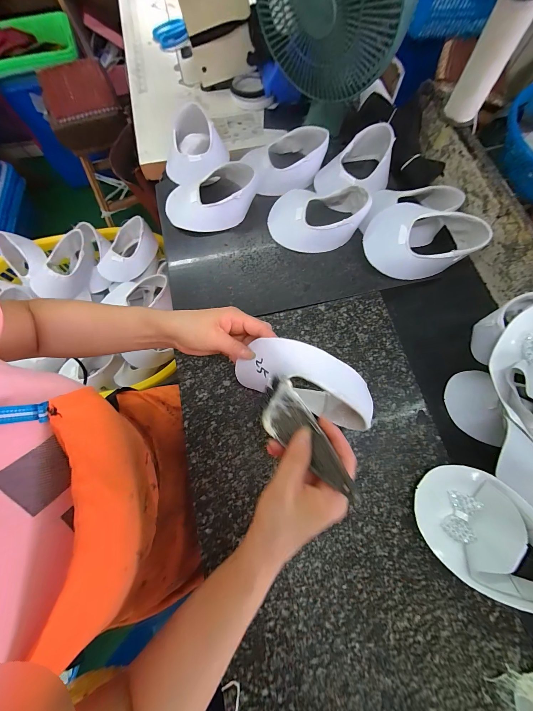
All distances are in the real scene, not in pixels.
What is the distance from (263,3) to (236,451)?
66.8 cm

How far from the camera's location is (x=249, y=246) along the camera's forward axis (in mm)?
468

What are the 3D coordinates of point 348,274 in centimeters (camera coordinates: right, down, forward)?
(14.2, -13.9, 45.0)

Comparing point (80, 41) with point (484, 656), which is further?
point (80, 41)

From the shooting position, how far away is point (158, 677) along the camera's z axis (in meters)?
0.233

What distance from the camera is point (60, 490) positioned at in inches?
7.67

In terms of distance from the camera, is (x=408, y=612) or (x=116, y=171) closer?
(x=408, y=612)

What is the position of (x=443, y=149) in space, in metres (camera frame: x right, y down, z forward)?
(0.317, -0.369, 0.470)

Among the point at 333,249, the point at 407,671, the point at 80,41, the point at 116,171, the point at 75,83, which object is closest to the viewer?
the point at 407,671

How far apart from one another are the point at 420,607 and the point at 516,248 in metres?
0.504

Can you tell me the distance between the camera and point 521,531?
0.306 metres

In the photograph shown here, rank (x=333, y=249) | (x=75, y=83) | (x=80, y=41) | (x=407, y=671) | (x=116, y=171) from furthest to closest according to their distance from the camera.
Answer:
(x=80, y=41)
(x=75, y=83)
(x=116, y=171)
(x=333, y=249)
(x=407, y=671)

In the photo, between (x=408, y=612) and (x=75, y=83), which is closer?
(x=408, y=612)

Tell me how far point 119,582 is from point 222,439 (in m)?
0.176

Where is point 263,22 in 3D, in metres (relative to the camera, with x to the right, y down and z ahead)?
(-0.005, -0.537, 0.423)

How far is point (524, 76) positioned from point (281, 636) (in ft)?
7.085

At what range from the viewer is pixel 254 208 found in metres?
0.499

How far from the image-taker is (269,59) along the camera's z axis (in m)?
0.553

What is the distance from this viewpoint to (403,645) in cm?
29.5

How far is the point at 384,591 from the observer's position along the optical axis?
311mm

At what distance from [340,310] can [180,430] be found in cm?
35.1

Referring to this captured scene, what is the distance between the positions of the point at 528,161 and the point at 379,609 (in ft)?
3.913

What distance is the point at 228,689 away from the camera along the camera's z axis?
28.0 cm
